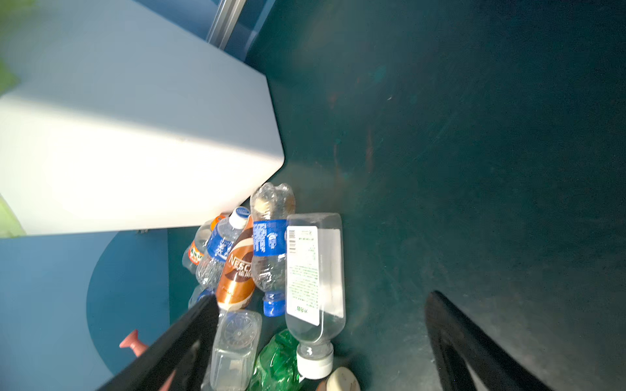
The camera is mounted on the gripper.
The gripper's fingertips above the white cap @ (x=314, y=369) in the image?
Yes
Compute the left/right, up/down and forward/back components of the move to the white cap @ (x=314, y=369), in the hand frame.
Right: 0.0 in, down: 6.9 in, forward: 2.3 in
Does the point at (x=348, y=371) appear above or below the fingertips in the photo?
Below
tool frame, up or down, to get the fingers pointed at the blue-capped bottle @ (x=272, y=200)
Down
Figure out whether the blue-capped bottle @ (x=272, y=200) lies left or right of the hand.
Left
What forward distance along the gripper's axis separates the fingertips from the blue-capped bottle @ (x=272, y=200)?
7.5 in
